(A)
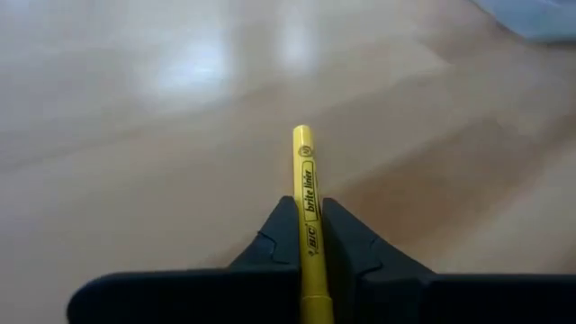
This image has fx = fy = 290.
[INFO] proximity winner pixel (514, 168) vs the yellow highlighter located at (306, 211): The yellow highlighter located at (306, 211).
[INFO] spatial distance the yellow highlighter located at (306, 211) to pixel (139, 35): 14.3 cm.
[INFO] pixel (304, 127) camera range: 13.1 cm.
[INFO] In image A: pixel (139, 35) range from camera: 16.3 cm.
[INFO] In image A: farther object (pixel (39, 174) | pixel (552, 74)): Pixel (552, 74).
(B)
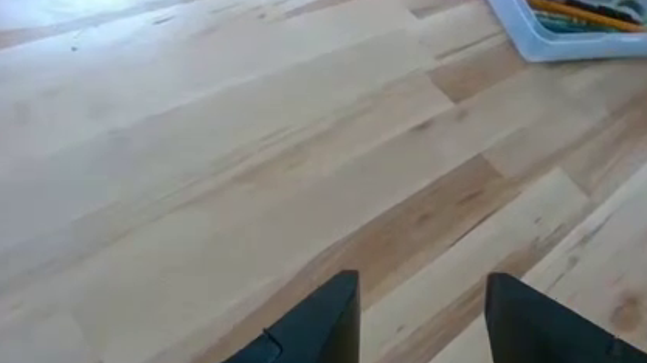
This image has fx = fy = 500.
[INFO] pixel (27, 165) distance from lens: 30.0 cm.
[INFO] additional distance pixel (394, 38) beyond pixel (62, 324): 17.3 cm.
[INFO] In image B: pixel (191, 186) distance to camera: 31.0 cm.
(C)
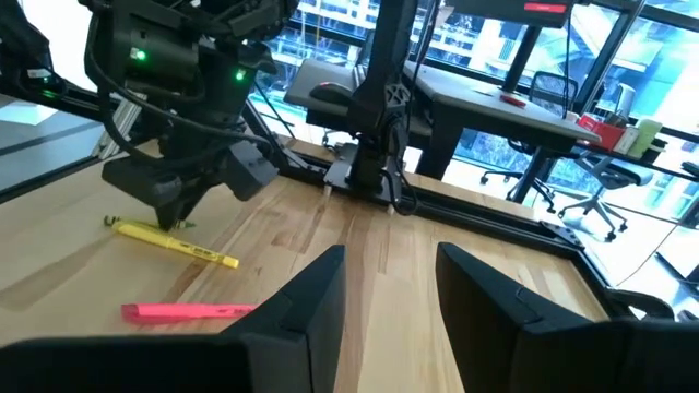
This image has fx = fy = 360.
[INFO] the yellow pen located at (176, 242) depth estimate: 37.7 cm.
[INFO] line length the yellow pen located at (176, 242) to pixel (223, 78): 18.2 cm.
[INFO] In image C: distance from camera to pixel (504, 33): 317.7 cm.
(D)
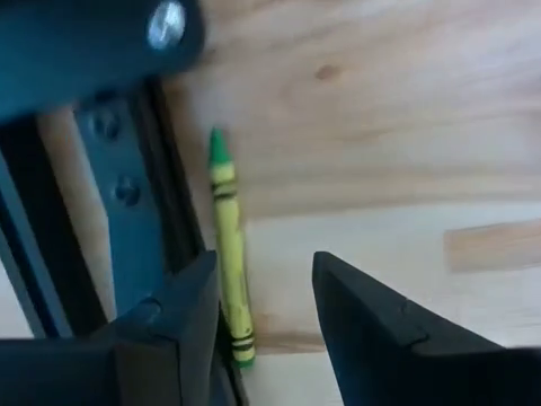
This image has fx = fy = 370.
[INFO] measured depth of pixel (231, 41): 11.4 cm.
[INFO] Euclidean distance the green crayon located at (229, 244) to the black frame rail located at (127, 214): 3.9 cm.
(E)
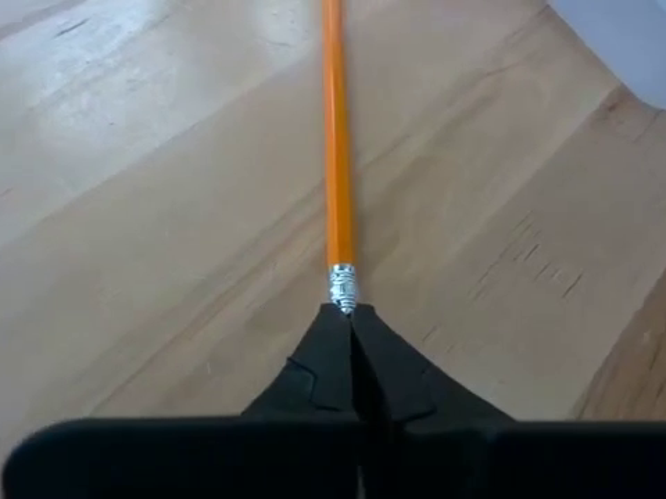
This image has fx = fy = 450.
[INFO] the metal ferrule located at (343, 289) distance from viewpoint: 11.3 cm.
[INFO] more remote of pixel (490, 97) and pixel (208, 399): Pixel (490, 97).
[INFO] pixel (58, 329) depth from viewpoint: 10.7 cm.
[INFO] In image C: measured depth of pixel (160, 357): 3.6 cm.
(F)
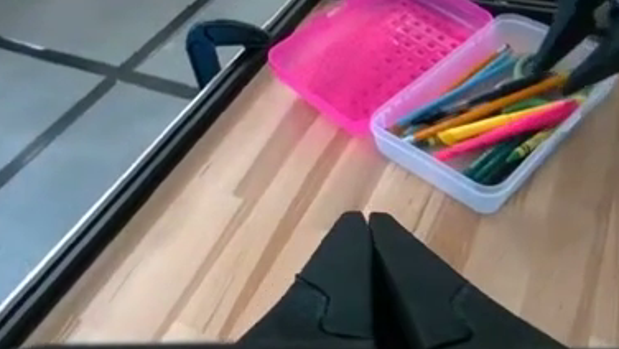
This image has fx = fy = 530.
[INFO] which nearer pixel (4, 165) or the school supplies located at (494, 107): The school supplies located at (494, 107).
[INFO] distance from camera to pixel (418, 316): 6.7 cm.
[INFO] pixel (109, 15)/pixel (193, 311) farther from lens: Pixel (109, 15).
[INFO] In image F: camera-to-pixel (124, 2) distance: 252.5 cm.
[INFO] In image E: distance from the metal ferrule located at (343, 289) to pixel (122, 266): 5.8 cm.
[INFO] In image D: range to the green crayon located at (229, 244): 13.1 cm.
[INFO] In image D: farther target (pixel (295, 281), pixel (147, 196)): Pixel (295, 281).
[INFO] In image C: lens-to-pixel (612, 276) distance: 52.8 cm.
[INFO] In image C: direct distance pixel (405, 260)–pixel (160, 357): 44.3 cm.
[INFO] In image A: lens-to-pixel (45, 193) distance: 10.0 cm.
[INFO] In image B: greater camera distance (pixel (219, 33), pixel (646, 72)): Pixel (646, 72).
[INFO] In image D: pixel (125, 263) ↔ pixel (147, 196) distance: 2.2 cm.
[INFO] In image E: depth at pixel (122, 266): 11.6 cm.
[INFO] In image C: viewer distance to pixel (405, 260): 46.6 cm.
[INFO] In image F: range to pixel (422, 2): 61.2 cm.
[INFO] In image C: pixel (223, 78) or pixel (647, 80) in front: Pixel (223, 78).
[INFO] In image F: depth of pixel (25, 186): 173.7 cm.
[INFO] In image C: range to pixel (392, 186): 57.1 cm.
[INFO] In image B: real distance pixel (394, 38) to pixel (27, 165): 28.1 cm.
